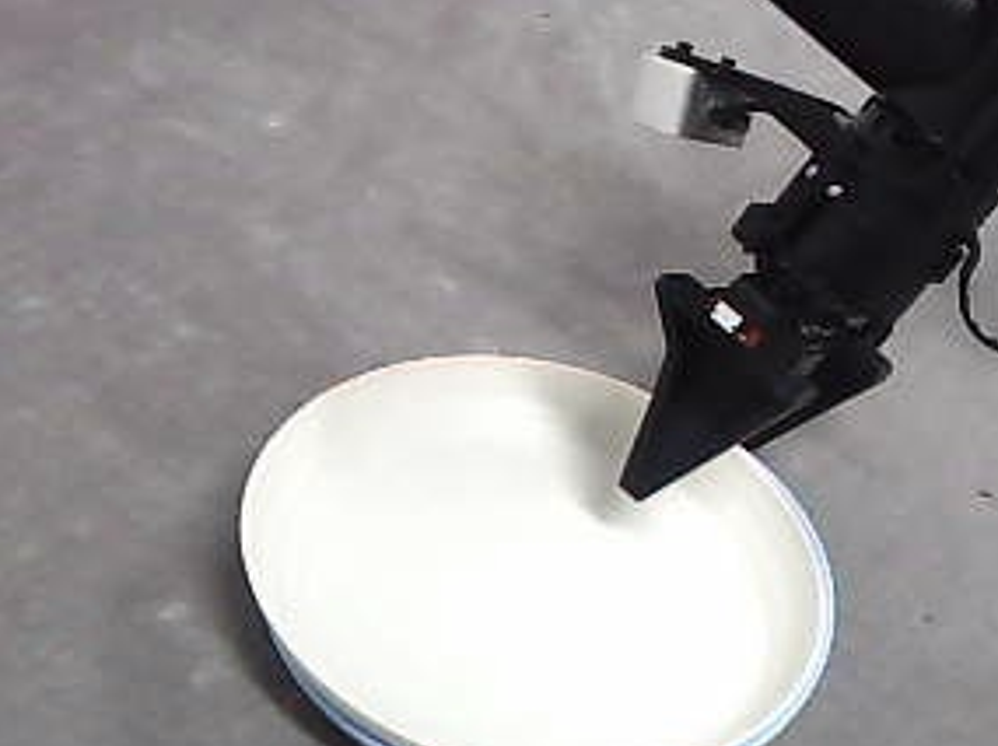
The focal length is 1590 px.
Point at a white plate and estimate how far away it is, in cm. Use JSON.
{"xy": [541, 639], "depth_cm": 54.3}
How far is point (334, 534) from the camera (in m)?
0.547
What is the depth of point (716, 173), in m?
0.784
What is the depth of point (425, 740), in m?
0.494
